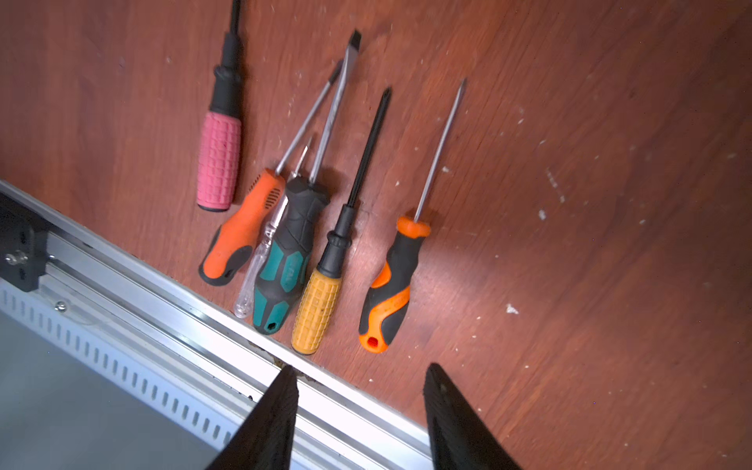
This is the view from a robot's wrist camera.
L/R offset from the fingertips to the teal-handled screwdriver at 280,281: 5.3 centimetres left
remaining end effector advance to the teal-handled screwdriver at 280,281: 6.8 centimetres
